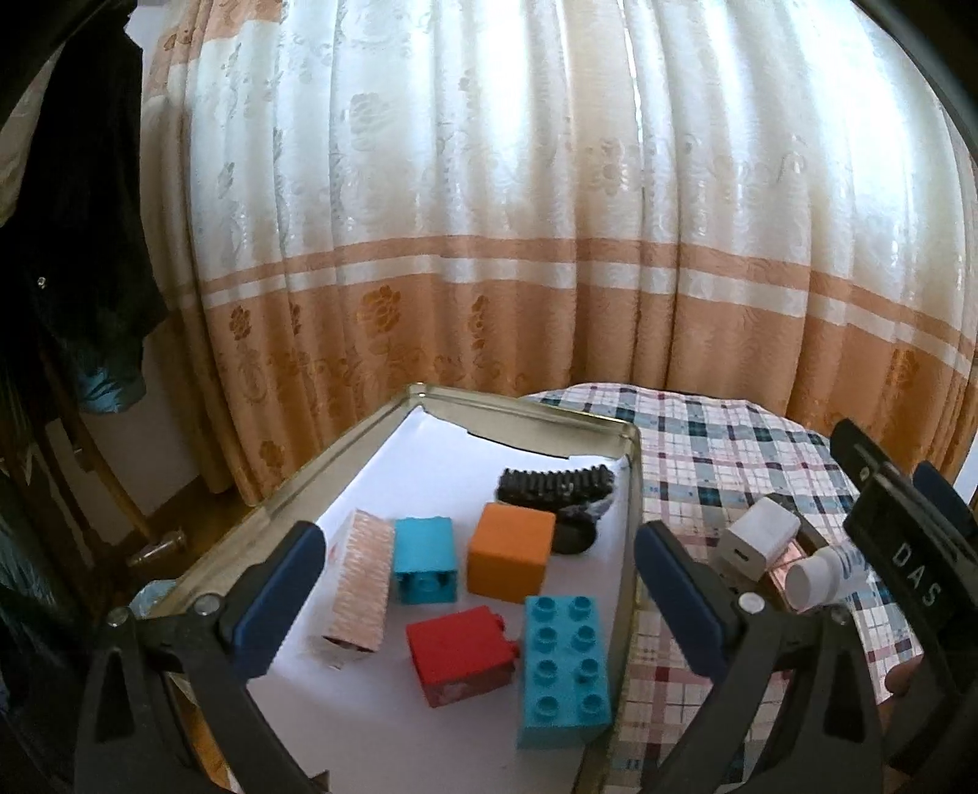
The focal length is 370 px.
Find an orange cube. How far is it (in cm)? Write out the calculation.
Location: (511, 541)
Edge pixels: (469, 545), (547, 560)
Span in pixels = sqrt((547 - 469)^2 + (560 - 545)^2) = 79 px
Actual span: about 3.9 cm
Distance from the camera = focal length * actual span / span in pixels = 370 * 3.9 / 79 = 18.3 cm
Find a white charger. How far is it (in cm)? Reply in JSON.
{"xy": [762, 533], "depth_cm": 17.4}
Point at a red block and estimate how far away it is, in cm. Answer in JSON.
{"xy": [463, 657], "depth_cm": 12.7}
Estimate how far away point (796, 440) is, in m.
0.299
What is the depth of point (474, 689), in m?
0.130
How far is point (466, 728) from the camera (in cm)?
12.2
